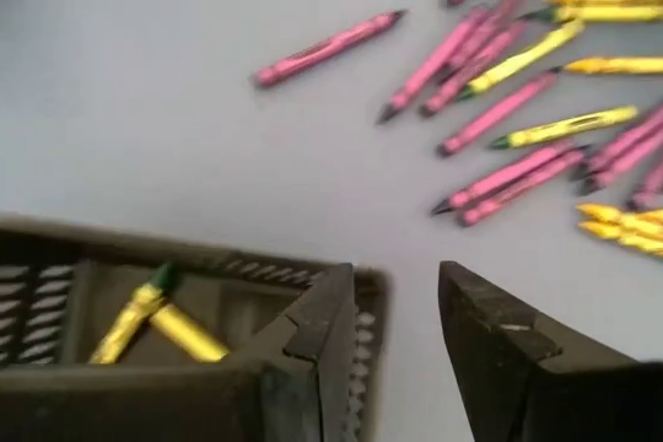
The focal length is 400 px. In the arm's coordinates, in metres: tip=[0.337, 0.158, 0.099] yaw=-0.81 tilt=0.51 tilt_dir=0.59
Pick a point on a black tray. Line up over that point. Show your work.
Black tray: at (76, 306)
Spot straight below the gripper: (371, 284)
Gap right in the image ~ -0.135 m
Gap up in the image ~ -0.011 m
Image right, in the arm's axes = (cos(yaw), sin(yaw)) = (cos(-0.81), sin(-0.81)) = (0.689, -0.724)
Image up, in the arm's axes = (-sin(yaw), cos(yaw)) = (0.724, 0.689)
Move = gap right * image right + gap up * image up = -0.135 * (0.689, -0.724) + (-0.011) * (0.724, 0.689) = (-0.101, 0.090) m
New position = tip + move = (0.337, 0.158) + (-0.101, 0.090) = (0.236, 0.248) m
Length of the move = sqrt((-0.101)**2 + 0.090**2) = 0.135 m
Lined up before the move (within 0.02 m)? 0.135 >= 0.02, so no
